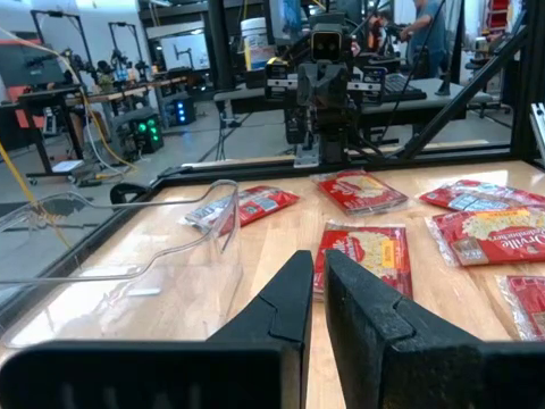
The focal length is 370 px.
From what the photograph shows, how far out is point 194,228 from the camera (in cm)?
57.8

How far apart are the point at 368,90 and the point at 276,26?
74.0 cm

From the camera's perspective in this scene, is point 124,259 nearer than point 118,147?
Yes

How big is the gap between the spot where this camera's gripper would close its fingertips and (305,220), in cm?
44.6

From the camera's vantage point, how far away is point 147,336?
0.358 meters

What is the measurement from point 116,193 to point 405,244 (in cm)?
54.8

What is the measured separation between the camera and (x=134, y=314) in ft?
1.292

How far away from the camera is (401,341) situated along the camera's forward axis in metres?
0.057

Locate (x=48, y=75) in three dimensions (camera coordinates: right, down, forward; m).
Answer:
(-2.368, -1.363, 3.958)

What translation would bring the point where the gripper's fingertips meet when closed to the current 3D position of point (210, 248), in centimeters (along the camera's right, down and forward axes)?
(-6.7, 1.8, 21.2)

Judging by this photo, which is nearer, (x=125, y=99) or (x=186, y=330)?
(x=186, y=330)

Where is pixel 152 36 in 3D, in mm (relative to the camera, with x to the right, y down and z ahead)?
(-1631, -2286, 5078)

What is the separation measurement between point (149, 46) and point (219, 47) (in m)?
4.596

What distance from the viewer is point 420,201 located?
0.568 metres

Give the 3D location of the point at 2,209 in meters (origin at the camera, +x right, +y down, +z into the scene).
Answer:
(-2.426, 0.047, 3.372)

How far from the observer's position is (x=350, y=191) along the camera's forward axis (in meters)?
0.608

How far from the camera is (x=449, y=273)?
386 mm

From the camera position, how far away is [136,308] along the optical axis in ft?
1.317

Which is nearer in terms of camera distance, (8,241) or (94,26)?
(8,241)

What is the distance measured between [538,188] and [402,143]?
1.001 feet

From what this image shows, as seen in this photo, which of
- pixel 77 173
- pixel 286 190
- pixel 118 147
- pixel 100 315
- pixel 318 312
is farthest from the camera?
pixel 118 147

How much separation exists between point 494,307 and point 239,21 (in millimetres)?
1251

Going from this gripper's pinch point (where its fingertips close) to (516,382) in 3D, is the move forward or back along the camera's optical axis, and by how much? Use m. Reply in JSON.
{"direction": "back", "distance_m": 0.075}

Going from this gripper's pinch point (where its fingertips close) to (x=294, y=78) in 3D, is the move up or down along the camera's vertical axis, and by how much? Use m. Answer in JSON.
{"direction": "up", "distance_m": 0.215}

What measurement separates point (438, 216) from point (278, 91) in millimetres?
304

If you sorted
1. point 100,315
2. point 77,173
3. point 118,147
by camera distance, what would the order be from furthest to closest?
point 118,147 > point 77,173 > point 100,315

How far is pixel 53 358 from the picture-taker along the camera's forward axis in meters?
0.035
